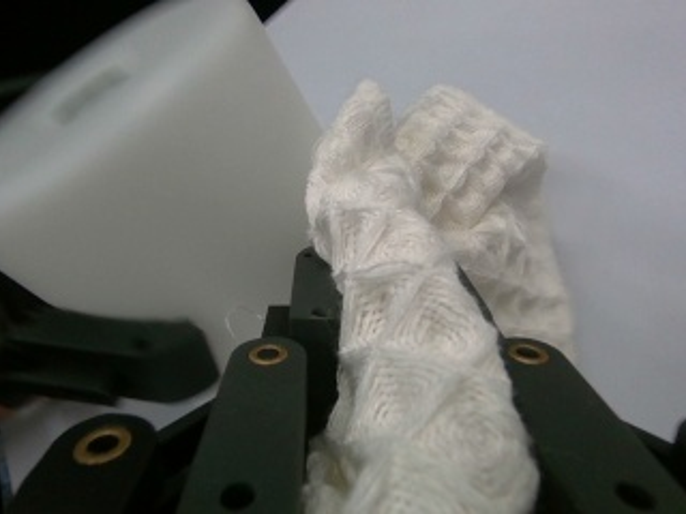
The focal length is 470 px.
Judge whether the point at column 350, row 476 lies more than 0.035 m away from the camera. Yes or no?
Yes
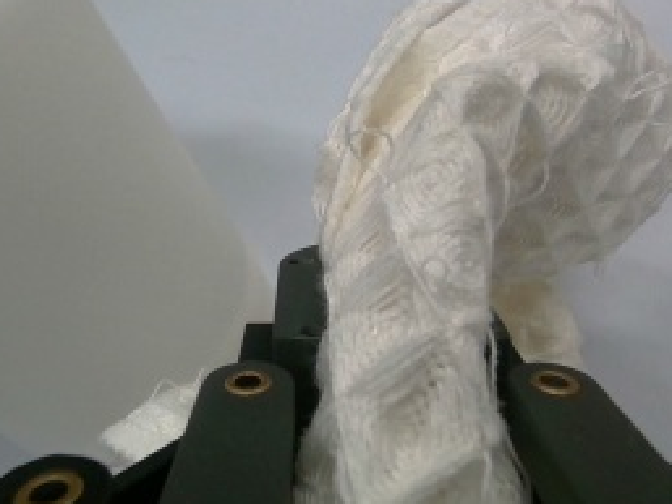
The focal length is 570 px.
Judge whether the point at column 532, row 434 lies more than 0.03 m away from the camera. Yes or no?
Yes
